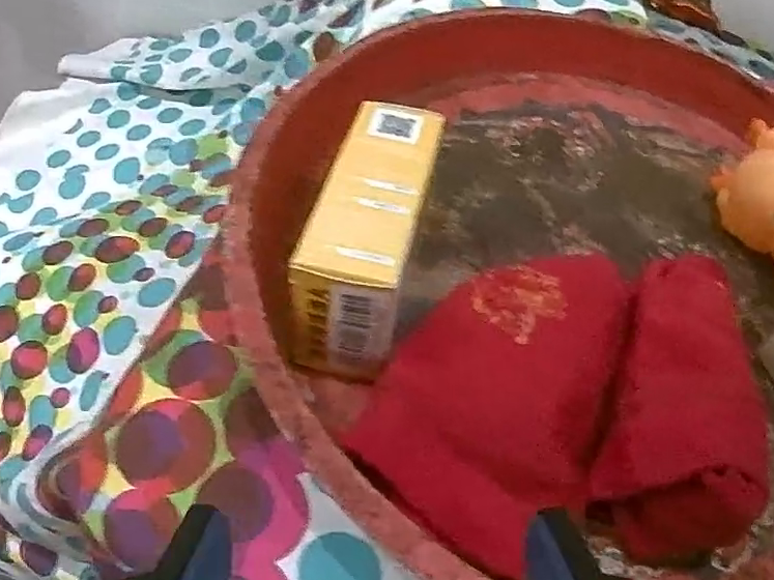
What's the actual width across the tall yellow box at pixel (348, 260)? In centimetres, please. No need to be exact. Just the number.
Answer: 3
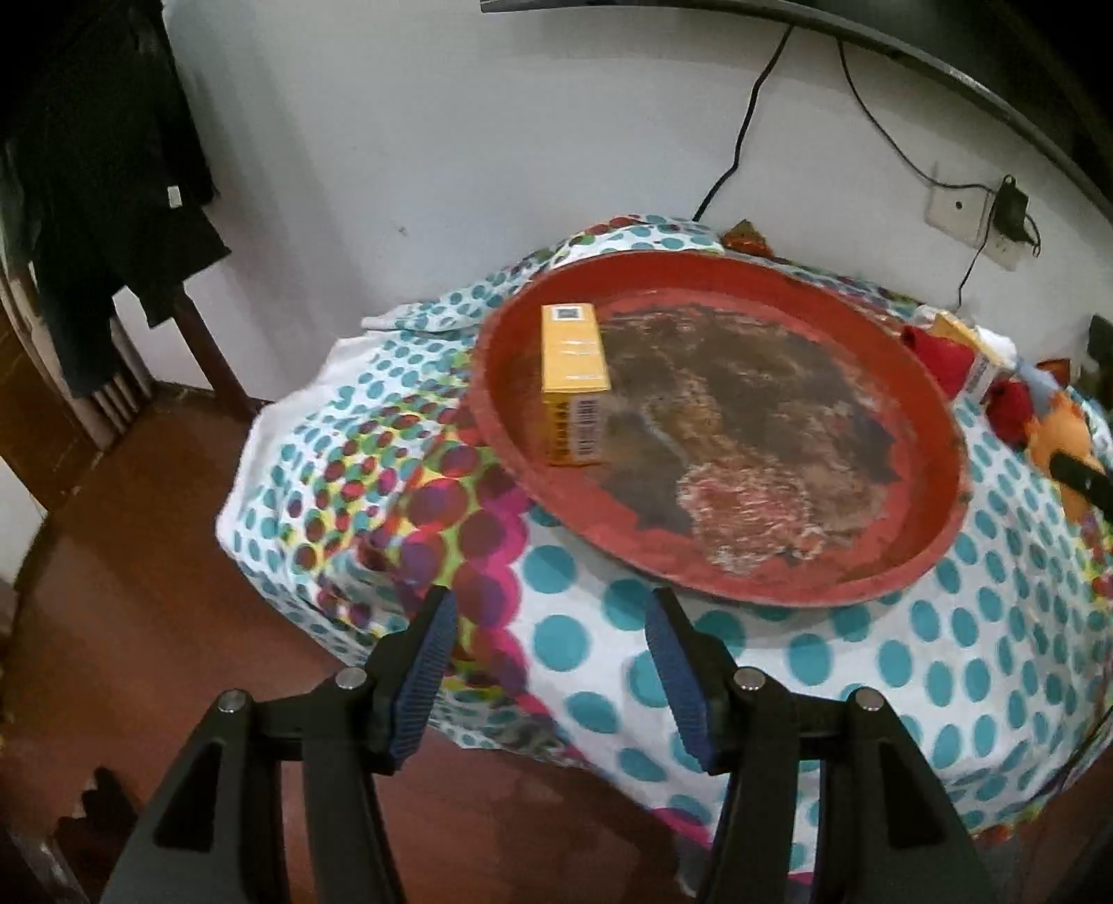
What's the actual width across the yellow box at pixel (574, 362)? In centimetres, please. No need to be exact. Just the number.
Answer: 3
